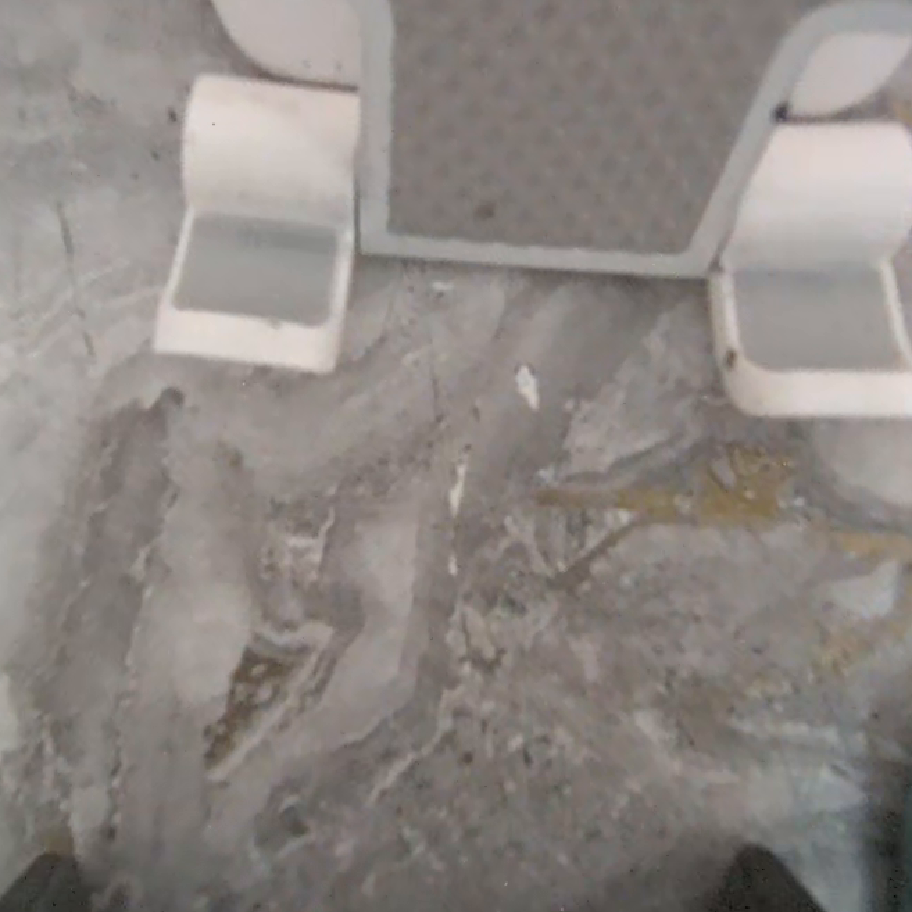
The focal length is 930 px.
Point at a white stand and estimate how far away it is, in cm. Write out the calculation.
Position in the image: (809, 322)
Endpoints: (811, 124), (820, 417)
Size in pixels = √((820 − 811)² + (417 − 124)²) = 293 px
Actual size ≈ 2.4 cm
Depth = focal length × actual size ÷ size in pixels = 930 × 2.4 ÷ 293 = 7.6 cm
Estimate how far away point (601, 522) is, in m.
0.096
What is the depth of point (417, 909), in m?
0.098
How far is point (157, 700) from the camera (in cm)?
9.7
